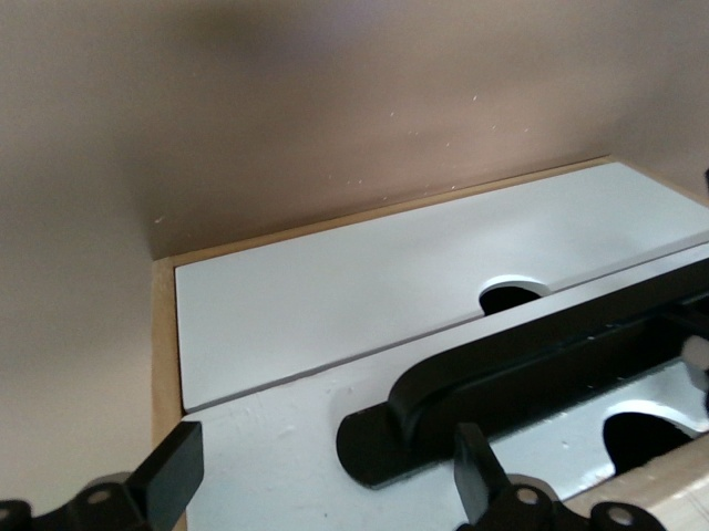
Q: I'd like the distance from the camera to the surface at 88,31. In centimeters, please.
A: 17.9
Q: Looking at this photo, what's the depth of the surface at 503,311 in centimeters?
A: 21.9
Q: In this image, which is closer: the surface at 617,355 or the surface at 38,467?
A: surface at 617,355
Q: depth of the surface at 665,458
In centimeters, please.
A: 15.4
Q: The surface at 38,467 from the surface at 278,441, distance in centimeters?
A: 26.4
